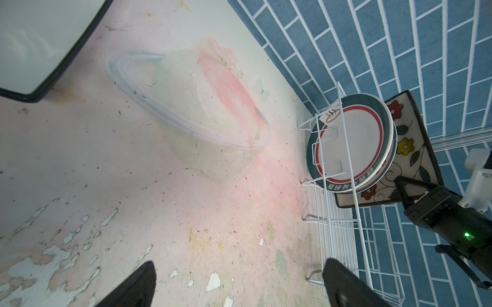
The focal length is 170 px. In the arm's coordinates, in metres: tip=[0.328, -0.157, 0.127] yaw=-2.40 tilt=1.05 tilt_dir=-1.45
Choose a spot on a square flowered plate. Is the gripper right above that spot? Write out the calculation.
Square flowered plate: pixel (407, 138)
Where the gripper would land: (156, 245)
Error right in the image ~ 0.368 m
Error up in the image ~ 0.168 m
Image right, in the arm's axes = (cos(yaw), sin(yaw)) = (cos(-2.40), sin(-2.40)) = (-0.737, -0.675)
Image up, in the arm's axes = (-sin(yaw), cos(yaw)) = (0.675, -0.737)
Move = error right * image right + error up * image up = 0.368 * (-0.737, -0.675) + 0.168 * (0.675, -0.737) = (-0.158, -0.372) m
New position = tip + move = (0.328, -0.157) + (-0.158, -0.372) = (0.170, -0.529) m
Distance to move = sqrt((-0.158)**2 + (-0.372)**2) = 0.404 m
Lined up (within 0.02 m)? 0.404 >= 0.02, so no
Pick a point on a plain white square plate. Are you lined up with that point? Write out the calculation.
Plain white square plate: pixel (34, 40)
Where the gripper would land: (156, 245)
Error right in the image ~ -0.118 m
Error up in the image ~ 0.151 m
Image right, in the arm's axes = (cos(yaw), sin(yaw)) = (cos(-2.40), sin(-2.40)) = (-0.737, -0.675)
Image up, in the arm's axes = (-sin(yaw), cos(yaw)) = (0.675, -0.737)
Move = error right * image right + error up * image up = -0.118 * (-0.737, -0.675) + 0.151 * (0.675, -0.737) = (0.189, -0.032) m
New position = tip + move = (0.328, -0.157) + (0.189, -0.032) = (0.517, -0.189) m
Distance to move = sqrt(0.189**2 + (-0.032)**2) = 0.192 m
Lined up (within 0.02 m)? 0.192 >= 0.02, so no
